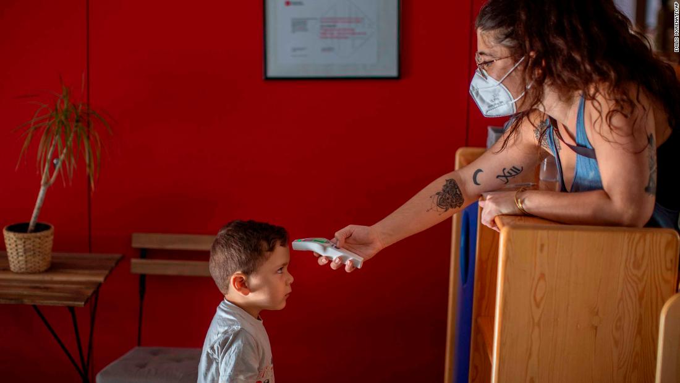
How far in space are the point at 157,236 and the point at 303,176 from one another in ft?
2.20

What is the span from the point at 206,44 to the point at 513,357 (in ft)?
6.40

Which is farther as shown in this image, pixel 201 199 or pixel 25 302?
pixel 201 199

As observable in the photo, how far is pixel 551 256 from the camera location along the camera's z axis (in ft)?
5.13

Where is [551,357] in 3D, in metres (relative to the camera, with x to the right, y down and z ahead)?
(0.46, 0.36, 1.61)

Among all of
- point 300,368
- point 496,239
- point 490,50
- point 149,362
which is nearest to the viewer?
point 490,50

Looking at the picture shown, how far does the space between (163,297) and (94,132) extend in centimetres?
79

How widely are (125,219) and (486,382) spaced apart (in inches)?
66.3

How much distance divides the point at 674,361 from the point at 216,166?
207 cm

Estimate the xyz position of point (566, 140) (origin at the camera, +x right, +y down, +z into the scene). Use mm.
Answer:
(567, -128, 1831)

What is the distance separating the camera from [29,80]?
3.11m

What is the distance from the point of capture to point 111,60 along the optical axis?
10.1ft

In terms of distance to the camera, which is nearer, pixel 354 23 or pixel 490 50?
pixel 490 50

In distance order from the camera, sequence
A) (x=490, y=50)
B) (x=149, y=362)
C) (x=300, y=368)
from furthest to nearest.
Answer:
1. (x=300, y=368)
2. (x=149, y=362)
3. (x=490, y=50)

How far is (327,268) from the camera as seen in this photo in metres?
3.15

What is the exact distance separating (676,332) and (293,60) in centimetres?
193

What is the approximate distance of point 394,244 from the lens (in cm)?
312

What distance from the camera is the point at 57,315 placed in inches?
129

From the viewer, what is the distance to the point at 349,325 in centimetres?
321

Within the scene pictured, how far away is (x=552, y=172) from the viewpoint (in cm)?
226

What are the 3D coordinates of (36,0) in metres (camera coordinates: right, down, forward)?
(-1.27, -0.80, 3.06)

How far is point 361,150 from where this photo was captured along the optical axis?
3045 millimetres

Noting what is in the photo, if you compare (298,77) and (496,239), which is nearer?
(496,239)
